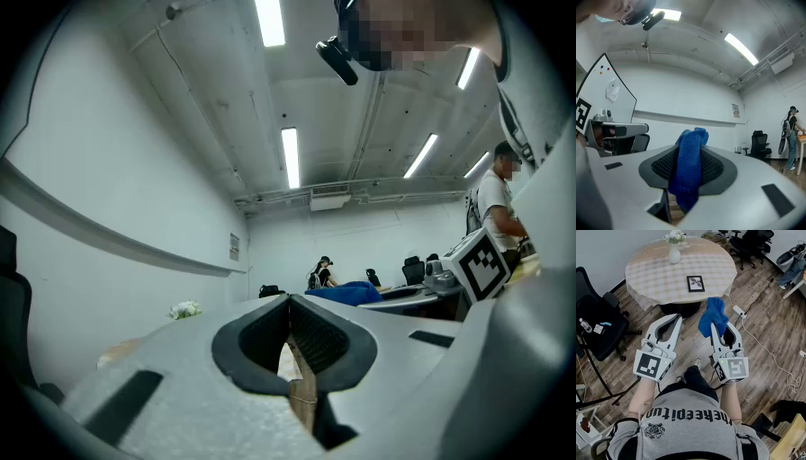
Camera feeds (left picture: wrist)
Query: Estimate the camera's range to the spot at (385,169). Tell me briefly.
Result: The depth is 325 cm.
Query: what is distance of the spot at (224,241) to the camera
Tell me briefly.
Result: Roughly 240 cm from the viewpoint.
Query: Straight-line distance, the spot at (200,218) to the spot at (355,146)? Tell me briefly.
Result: Roughly 319 cm in a straight line.
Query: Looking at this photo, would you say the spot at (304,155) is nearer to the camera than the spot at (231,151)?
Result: no
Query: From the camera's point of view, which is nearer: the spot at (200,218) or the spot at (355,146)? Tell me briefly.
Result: The spot at (200,218).
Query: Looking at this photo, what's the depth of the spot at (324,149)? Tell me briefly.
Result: Roughly 245 cm from the viewpoint.
